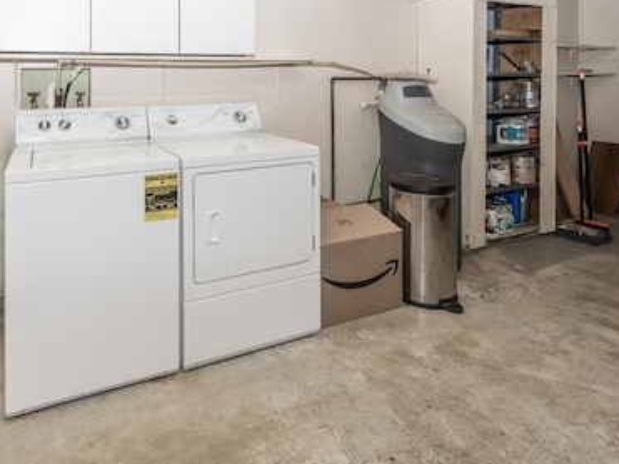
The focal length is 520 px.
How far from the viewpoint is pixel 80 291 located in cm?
194

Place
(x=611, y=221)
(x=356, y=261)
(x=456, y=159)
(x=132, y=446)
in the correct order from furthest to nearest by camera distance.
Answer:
(x=611, y=221), (x=456, y=159), (x=356, y=261), (x=132, y=446)

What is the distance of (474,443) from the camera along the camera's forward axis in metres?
1.95

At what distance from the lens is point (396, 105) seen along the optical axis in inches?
142

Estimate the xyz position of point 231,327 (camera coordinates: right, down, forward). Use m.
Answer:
(-0.36, 0.43, 2.37)

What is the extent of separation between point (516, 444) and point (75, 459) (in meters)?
1.50

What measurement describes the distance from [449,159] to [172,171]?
201cm

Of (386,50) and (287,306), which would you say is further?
(386,50)

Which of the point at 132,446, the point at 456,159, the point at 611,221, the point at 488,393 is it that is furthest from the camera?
the point at 611,221

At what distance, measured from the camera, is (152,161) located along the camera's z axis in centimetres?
205

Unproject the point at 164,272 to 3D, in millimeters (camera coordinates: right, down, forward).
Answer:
(-612, 170, 2134)

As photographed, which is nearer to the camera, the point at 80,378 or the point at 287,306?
the point at 80,378

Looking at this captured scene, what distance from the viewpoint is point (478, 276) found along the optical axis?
3572 millimetres

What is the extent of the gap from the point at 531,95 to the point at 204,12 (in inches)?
109

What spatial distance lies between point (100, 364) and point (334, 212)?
1.57 m

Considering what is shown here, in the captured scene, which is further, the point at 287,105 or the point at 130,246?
the point at 287,105

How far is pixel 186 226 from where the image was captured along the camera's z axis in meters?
2.15

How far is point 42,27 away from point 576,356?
9.98ft

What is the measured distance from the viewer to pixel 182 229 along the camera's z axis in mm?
2151

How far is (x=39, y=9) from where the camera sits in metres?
2.46

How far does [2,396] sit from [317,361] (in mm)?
1336

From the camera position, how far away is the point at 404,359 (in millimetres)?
2480

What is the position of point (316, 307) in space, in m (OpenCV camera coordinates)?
(0.02, 0.37, 2.64)
